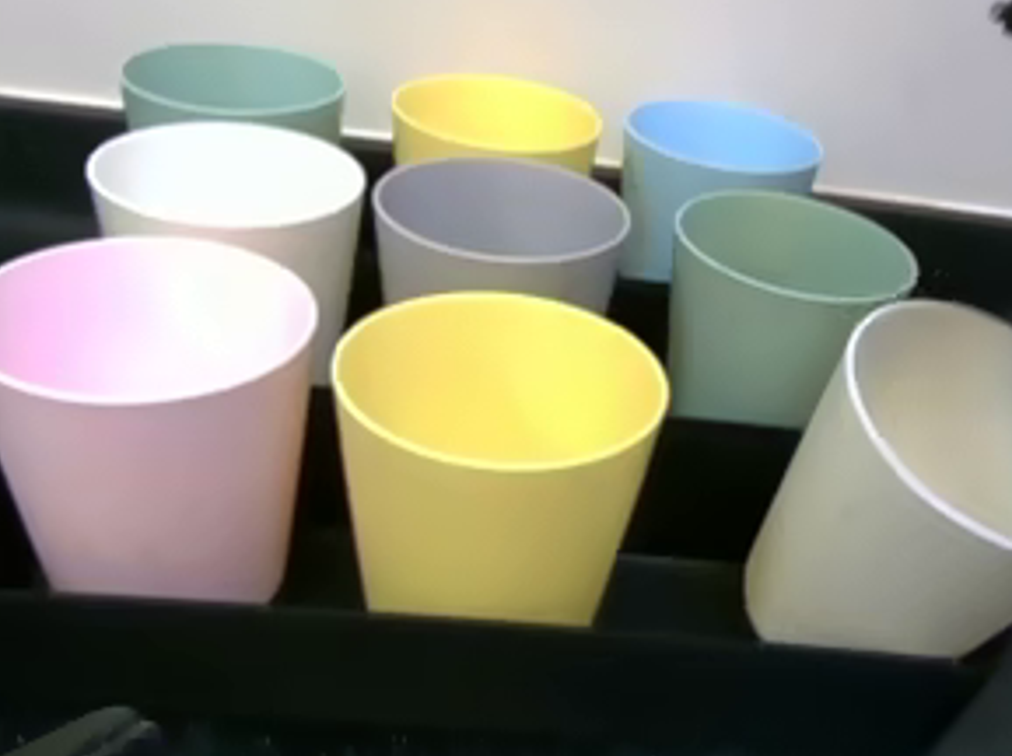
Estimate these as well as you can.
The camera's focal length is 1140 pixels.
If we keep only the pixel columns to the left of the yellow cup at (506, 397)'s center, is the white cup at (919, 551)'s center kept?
no
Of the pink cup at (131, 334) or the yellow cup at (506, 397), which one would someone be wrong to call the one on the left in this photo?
the yellow cup
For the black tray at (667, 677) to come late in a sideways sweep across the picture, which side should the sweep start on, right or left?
left
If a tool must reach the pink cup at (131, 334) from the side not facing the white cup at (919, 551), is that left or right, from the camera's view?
left
